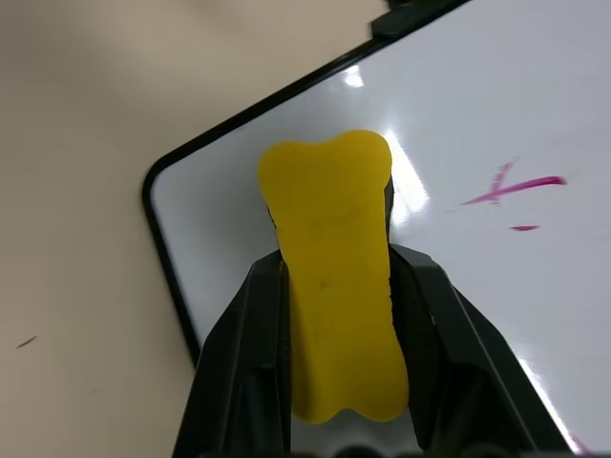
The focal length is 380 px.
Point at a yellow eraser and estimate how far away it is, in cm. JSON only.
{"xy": [321, 188], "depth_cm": 8.9}
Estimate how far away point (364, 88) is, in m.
0.114
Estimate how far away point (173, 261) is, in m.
0.117
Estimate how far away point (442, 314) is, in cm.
6.7
